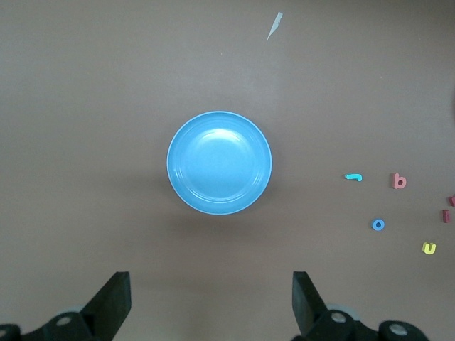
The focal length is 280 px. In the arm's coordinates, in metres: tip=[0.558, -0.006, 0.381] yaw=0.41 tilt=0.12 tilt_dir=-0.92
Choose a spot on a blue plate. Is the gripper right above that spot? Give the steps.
Blue plate: pixel (218, 154)
Where the gripper would land: (219, 166)
Offset right in the image ≈ 0.000 m
Offset up in the image ≈ 0.024 m
Image right, in the arm's axes = (cos(yaw), sin(yaw)) = (cos(0.41), sin(0.41)) = (0.917, 0.399)
Image up, in the arm's axes = (-sin(yaw), cos(yaw)) = (-0.399, 0.917)
Move = offset right × image right + offset up × image up = 0.000 × (0.917, 0.399) + 0.024 × (-0.399, 0.917) = (-0.010, 0.022) m
Target = tip + move = (0.558, -0.006) + (-0.010, 0.022) = (0.548, 0.016) m
Distance to move = √((-0.010)² + 0.022²) = 0.024 m
Lined up (within 0.02 m)? 0.024 ≥ 0.02, so no
